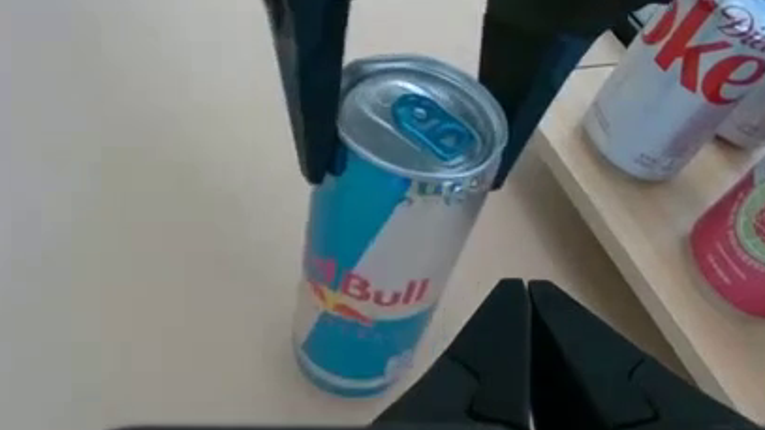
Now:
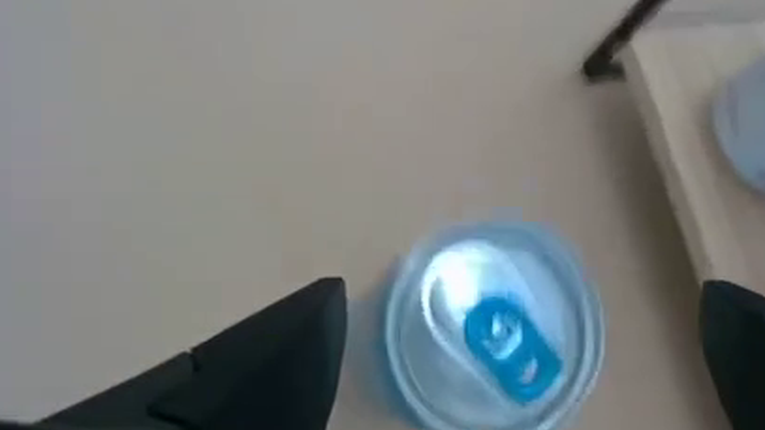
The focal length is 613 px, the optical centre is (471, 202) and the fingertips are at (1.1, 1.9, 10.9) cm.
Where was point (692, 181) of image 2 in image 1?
[597, 198]
